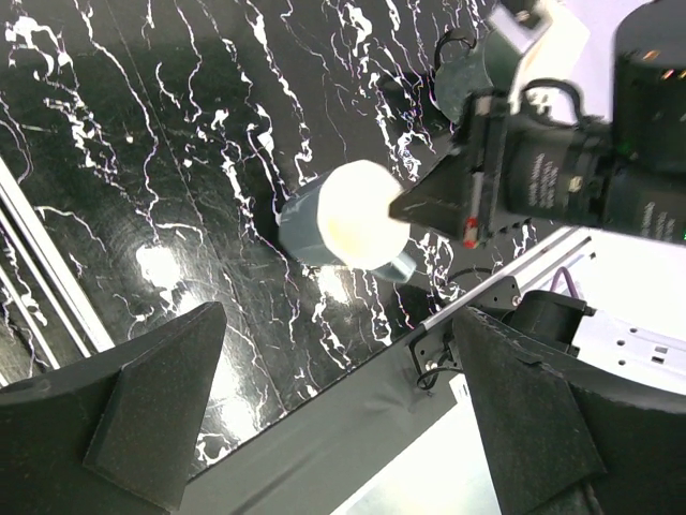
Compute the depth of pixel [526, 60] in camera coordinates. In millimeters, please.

241 millimeters.

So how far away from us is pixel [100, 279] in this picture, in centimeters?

Maybe 33.6 centimeters.

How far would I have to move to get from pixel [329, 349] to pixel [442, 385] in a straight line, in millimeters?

Approximately 165 millimeters.

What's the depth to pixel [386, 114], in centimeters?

Somewhere near 48.5 centimeters.

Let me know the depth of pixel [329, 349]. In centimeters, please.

It's roughly 44.2 centimeters from the lens.

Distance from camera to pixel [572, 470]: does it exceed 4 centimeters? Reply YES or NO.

YES

